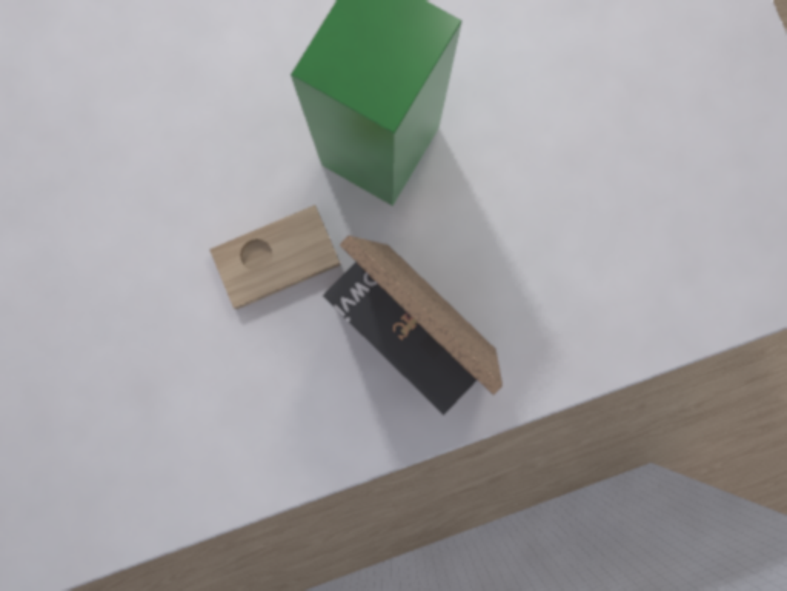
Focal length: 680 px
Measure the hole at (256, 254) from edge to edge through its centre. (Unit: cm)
3

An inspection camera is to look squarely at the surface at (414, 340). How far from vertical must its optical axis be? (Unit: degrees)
0

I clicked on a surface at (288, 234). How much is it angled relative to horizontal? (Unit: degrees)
0

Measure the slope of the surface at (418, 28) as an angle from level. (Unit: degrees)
0

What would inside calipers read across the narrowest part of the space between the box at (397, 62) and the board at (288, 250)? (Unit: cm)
4

